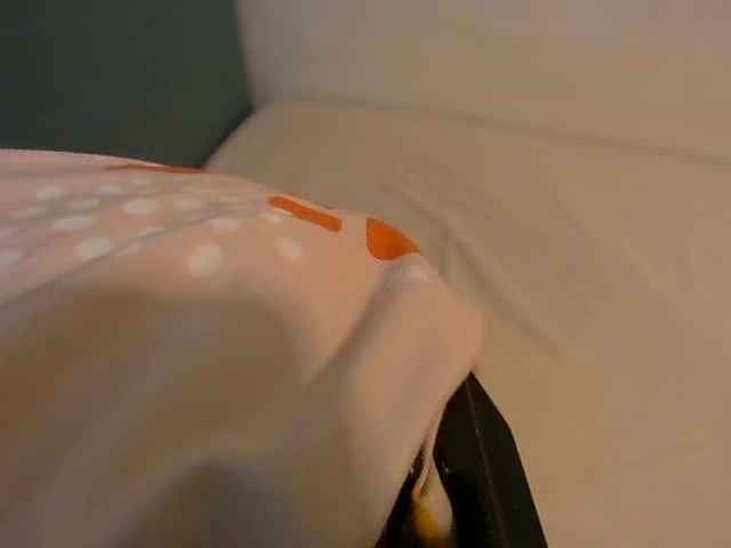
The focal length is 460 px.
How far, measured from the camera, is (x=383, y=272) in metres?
0.084

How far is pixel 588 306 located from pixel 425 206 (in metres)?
0.238

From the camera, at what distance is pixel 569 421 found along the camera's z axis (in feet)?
1.327

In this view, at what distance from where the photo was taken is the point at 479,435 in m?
0.068

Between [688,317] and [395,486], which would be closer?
[395,486]

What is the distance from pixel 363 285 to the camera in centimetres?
8.2

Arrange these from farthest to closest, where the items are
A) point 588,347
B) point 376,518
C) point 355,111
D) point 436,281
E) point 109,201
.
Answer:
1. point 355,111
2. point 588,347
3. point 109,201
4. point 436,281
5. point 376,518

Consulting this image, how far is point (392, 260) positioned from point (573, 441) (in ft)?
1.245

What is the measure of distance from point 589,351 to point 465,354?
17.38 inches

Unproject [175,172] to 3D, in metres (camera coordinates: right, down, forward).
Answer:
(-0.063, -0.031, 0.150)

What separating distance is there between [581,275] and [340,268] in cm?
50.9

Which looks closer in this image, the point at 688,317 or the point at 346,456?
the point at 346,456

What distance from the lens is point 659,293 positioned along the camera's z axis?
0.515 m

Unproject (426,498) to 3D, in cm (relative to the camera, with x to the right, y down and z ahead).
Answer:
(0.8, 3.2, 6.4)

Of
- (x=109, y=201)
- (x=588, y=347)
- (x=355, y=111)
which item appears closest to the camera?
(x=109, y=201)

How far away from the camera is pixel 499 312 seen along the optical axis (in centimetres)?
48.5

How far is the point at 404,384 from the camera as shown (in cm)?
6.8

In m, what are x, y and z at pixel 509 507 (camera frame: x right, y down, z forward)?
(0.019, 0.033, 0.062)

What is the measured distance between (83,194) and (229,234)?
5.5 cm

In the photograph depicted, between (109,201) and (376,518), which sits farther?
(109,201)

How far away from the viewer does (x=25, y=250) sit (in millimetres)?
95

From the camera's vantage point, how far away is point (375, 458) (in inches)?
2.53

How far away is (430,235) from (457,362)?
509 millimetres
